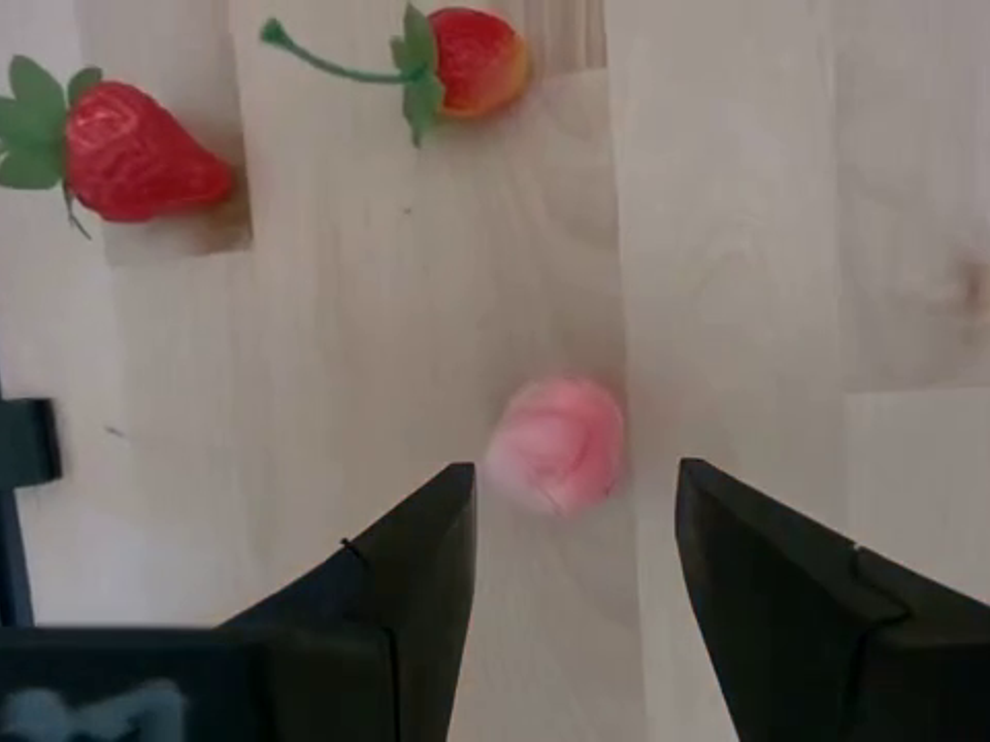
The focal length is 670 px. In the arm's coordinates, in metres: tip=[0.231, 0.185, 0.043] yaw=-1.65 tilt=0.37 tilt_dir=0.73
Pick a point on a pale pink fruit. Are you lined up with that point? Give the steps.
Pale pink fruit: pixel (555, 446)
Where the gripper would land: (603, 446)
Error right in the image ≈ -0.009 m
Error up in the image ≈ 0.000 m
Image right, in the arm's axes = (cos(yaw), sin(yaw)) = (cos(-1.65), sin(-1.65)) = (-0.079, -0.997)
Image up, in the arm's axes = (-sin(yaw), cos(yaw)) = (0.997, -0.079)
Move = error right × image right + error up × image up = -0.009 × (-0.079, -0.997) + 0.000 × (0.997, -0.079) = (0.001, 0.009) m
Target = tip + move = (0.231, 0.185) + (0.001, 0.009) = (0.232, 0.194) m
Distance to move = √(0.001² + 0.009²) = 0.009 m
Lined up (within 0.02 m)? 0.009 < 0.02, so yes
